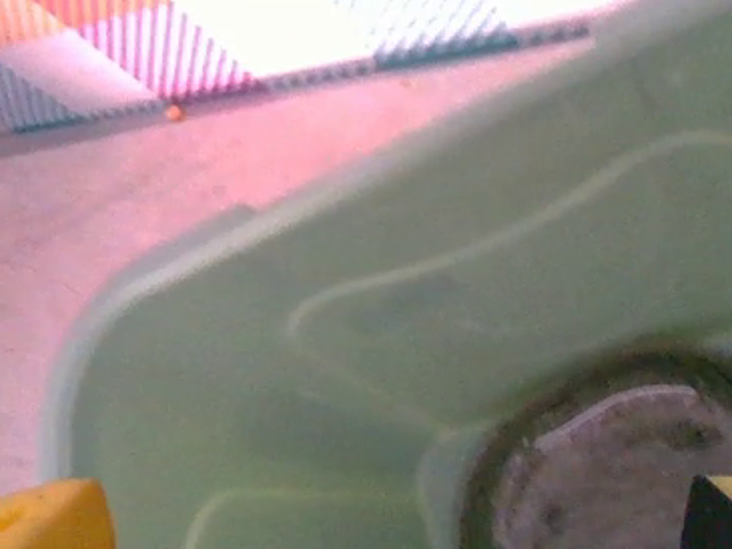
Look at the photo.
<question>In this photo, does pixel (638, 539) lie less than 130 millimetres from the point the shot was taken from? (yes/no)</question>
<answer>no</answer>
<question>So is pixel (333, 497) further from the camera than 150 millimetres, would you say? (yes/no)</question>
<answer>yes</answer>
<question>Check whether the distance from the camera to pixel (580, 381) exceeds 160 millimetres. (yes/no)</question>
<answer>yes</answer>
<question>i need the depth for pixel (644, 251)
Measure in millimetres.</question>
<answer>Its depth is about 252 millimetres.</answer>
<question>How far back is pixel (488, 79) relative to pixel (524, 83), as seen by the camera? Measure in millimetres.</question>
<answer>Roughly 240 millimetres.</answer>
<question>What's the camera's distance to pixel (227, 467)? Measure in millimetres.</question>
<answer>273 millimetres or so.</answer>
